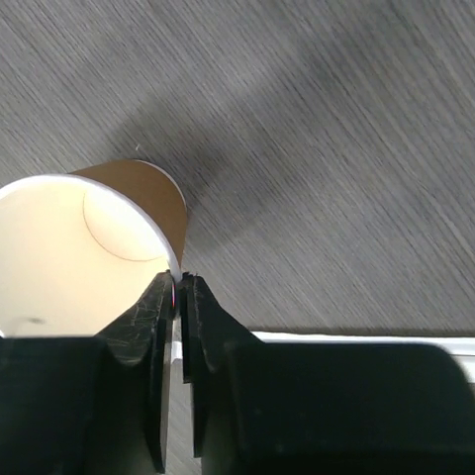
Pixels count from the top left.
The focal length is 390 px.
the cup distance from fingertips: 8.2 centimetres
